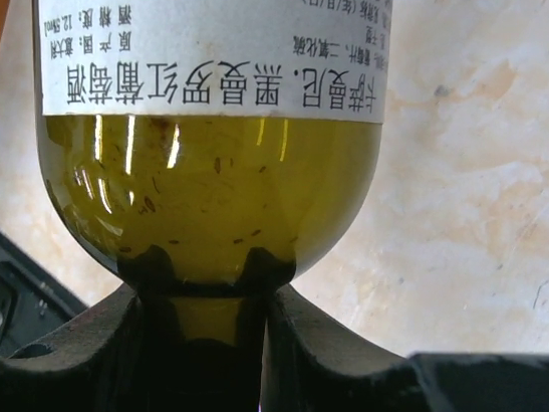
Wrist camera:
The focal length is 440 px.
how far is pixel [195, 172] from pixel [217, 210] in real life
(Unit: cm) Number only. 0.9
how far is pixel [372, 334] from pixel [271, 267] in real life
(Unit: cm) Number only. 20.2
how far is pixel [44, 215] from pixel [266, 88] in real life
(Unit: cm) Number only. 40.0
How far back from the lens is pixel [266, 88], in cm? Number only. 7.9
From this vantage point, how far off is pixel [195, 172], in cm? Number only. 8.0
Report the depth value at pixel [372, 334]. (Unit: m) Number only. 0.275
